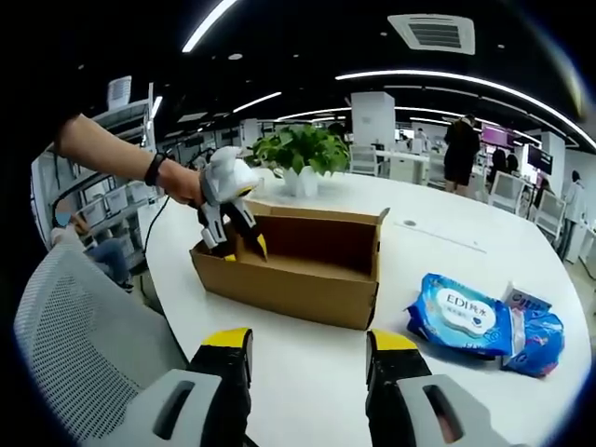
Question: please estimate depth for the point at (x=207, y=250)
Give it in inches.
Answer: 12.6 inches

Question: Which is nearer in depth, the point at (x=159, y=223) or the point at (x=214, y=138)?
Answer: the point at (x=159, y=223)

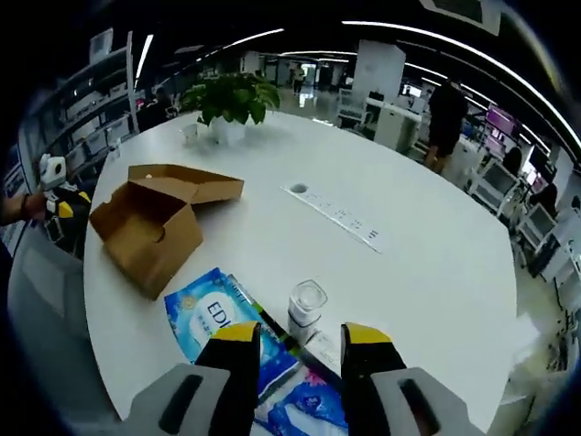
Question: please estimate depth for the point at (x=340, y=285)
Give it in inches.
Answer: 11.4 inches

Question: Which is nearer in depth, the point at (x=202, y=125) or the point at (x=411, y=265)?
Answer: the point at (x=411, y=265)

